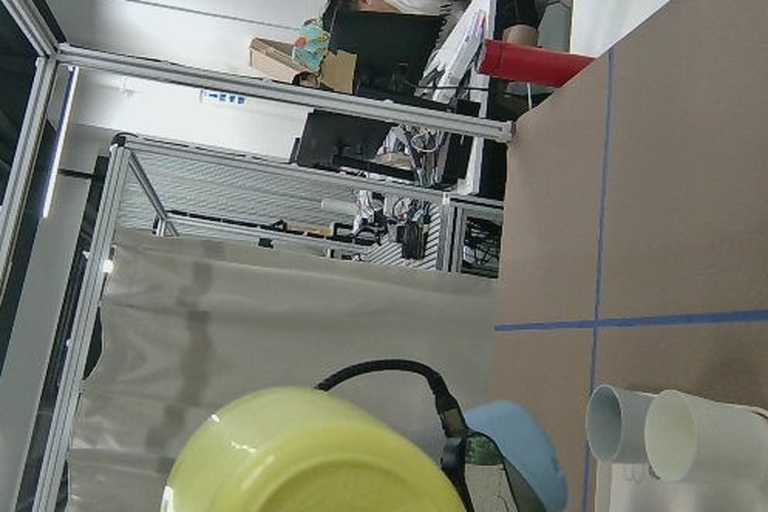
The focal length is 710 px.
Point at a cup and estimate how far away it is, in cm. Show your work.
Pixel: (700, 438)
Edges: (712, 401), (712, 481)
Size in pixels = 481 - 401 = 80 px
True size ≈ 6.5 cm
Depth = focal length * true size / size in pixels = 710 * 6.5 / 80 = 57.7 cm
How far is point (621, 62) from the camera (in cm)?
100.1
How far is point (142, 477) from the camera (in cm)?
178.8
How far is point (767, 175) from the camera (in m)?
0.670
